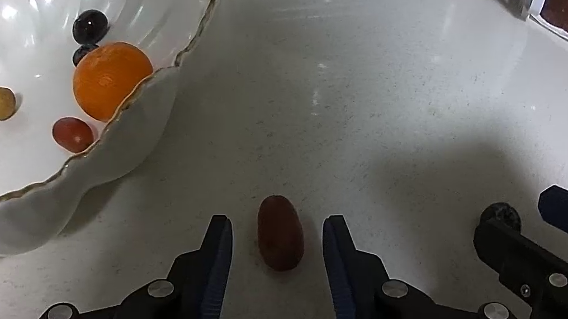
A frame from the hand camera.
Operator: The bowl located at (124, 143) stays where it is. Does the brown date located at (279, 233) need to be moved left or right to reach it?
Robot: left
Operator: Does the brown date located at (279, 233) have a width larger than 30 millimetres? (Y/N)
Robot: N
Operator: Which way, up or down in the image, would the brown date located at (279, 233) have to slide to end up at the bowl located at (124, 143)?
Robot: up
